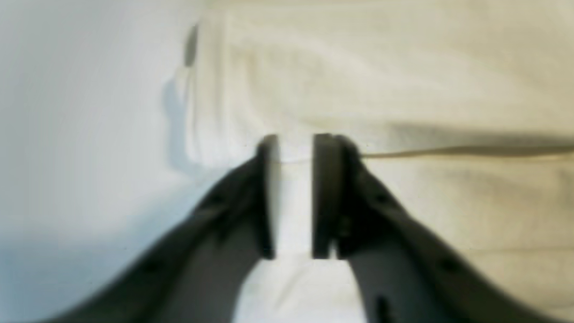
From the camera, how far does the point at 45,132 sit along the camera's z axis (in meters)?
0.17

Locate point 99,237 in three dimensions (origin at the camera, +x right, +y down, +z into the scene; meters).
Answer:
(-0.108, 0.044, 0.172)

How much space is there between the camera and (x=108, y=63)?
0.17 meters

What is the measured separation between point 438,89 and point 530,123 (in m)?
0.05

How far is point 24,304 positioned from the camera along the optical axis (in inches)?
7.14

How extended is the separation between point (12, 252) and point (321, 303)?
0.19m

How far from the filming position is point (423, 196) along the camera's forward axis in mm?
143

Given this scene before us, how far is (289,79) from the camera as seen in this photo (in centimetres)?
14.7

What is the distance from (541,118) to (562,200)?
1.67 inches

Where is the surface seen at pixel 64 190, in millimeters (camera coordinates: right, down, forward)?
(-128, 17, 174)

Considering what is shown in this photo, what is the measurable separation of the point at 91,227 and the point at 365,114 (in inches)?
6.54

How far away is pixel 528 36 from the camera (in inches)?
5.60

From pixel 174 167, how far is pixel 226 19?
84 millimetres

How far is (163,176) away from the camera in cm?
16.5

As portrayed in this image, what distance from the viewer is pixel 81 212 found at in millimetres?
173

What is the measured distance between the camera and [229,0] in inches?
6.31

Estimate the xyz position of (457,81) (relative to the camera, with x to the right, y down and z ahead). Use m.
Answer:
(0.086, -0.040, 0.142)

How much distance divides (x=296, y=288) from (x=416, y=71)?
13.1 cm
